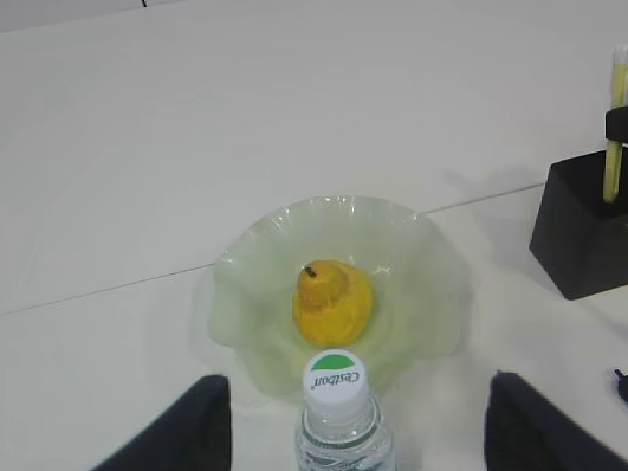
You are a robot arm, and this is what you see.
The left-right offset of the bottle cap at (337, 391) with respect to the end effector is 0.3 inches to the left.
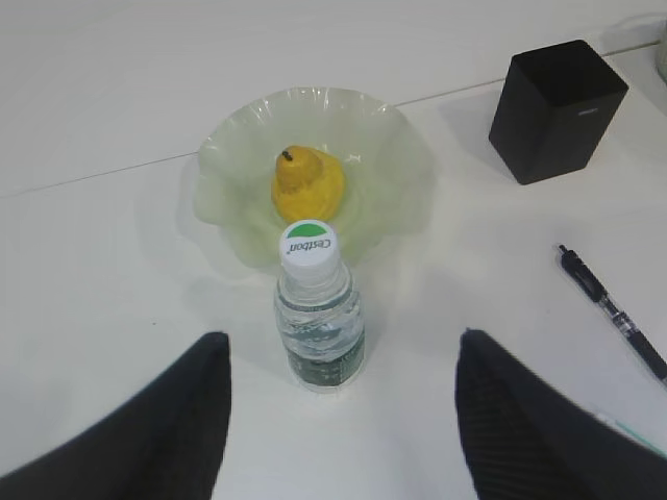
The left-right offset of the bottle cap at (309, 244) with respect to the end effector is 0.7 inches to the left.
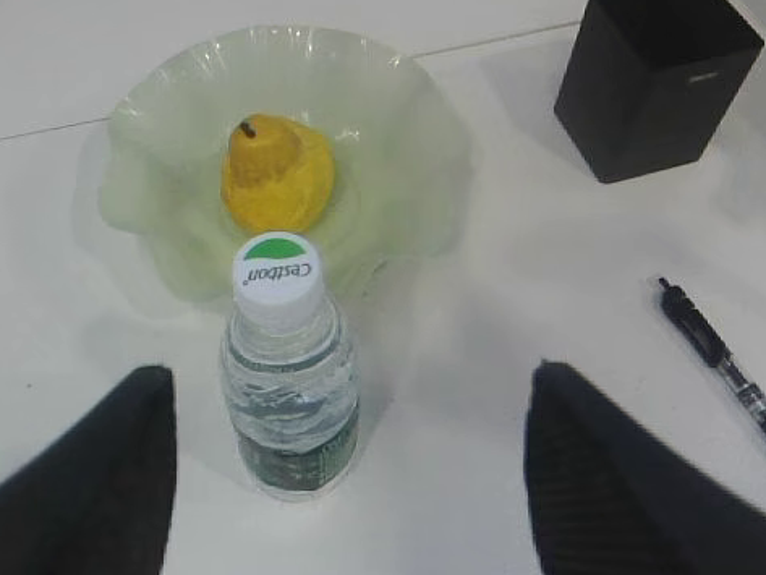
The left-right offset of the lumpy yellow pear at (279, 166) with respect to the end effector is 1.4 inches to the left.
